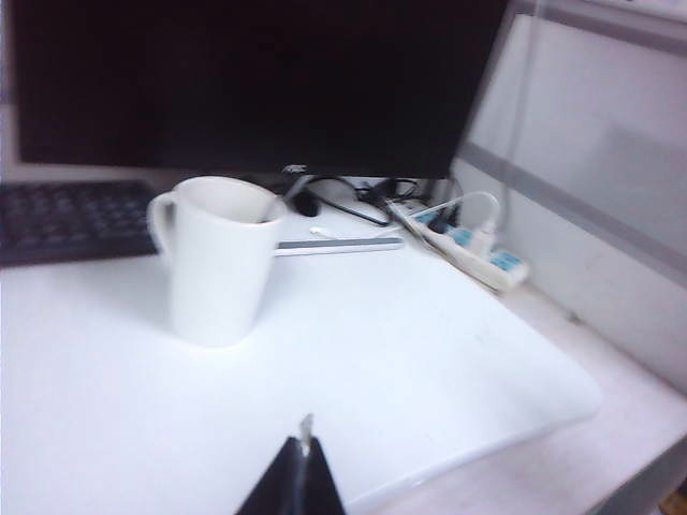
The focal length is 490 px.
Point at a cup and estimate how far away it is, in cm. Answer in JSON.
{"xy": [216, 269], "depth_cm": 36.5}
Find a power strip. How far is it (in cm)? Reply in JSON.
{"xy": [482, 263], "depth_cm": 79.2}
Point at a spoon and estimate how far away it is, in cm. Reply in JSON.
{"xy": [275, 201], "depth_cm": 40.3}
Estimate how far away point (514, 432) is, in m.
0.430
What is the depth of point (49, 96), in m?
0.404
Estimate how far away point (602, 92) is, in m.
0.741
